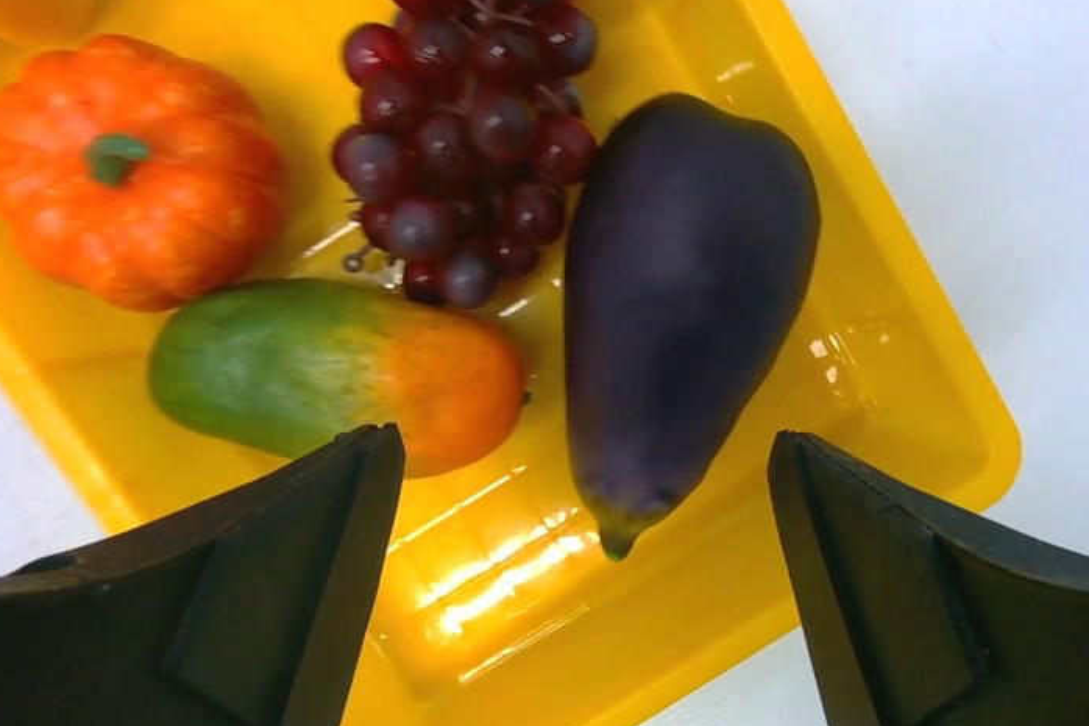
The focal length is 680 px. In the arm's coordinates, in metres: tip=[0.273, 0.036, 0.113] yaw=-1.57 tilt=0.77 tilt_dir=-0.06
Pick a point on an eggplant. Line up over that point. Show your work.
Eggplant: pixel (691, 244)
Where the gripper would land: (576, 396)
Error right in the picture ≈ 0.031 m
Error up in the picture ≈ 0.045 m
Picture right, in the arm's axes = (cos(yaw), sin(yaw)) = (cos(-1.57), sin(-1.57)) = (0.001, -1.000)
Picture up, in the arm's axes = (-sin(yaw), cos(yaw)) = (1.000, 0.001)
Move = error right × picture right + error up × picture up = 0.031 × (0.001, -1.000) + 0.045 × (1.000, 0.001) = (0.045, -0.031) m
Target = tip + move = (0.273, 0.036) + (0.045, -0.031) = (0.318, 0.005) m
Length of the move = √(0.045² + (-0.031)²) = 0.055 m
Lined up before the move (within 0.02 m)? 0.055 ≥ 0.02, so no
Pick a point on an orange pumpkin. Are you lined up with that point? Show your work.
Orange pumpkin: pixel (136, 166)
Where the gripper would land: (576, 396)
Error right in the picture ≈ -0.126 m
Error up in the picture ≈ 0.069 m
Picture right, in the arm's axes = (cos(yaw), sin(yaw)) = (cos(-1.57), sin(-1.57)) = (0.001, -1.000)
Picture up, in the arm's axes = (-sin(yaw), cos(yaw)) = (1.000, 0.001)
Move = error right × picture right + error up × picture up = -0.126 × (0.001, -1.000) + 0.069 × (1.000, 0.001) = (0.069, 0.126) m
Target = tip + move = (0.273, 0.036) + (0.069, 0.126) = (0.342, 0.162) m
Length of the move = √(0.069² + 0.126²) = 0.144 m
Lined up (within 0.02 m)? 0.144 ≥ 0.02, so no
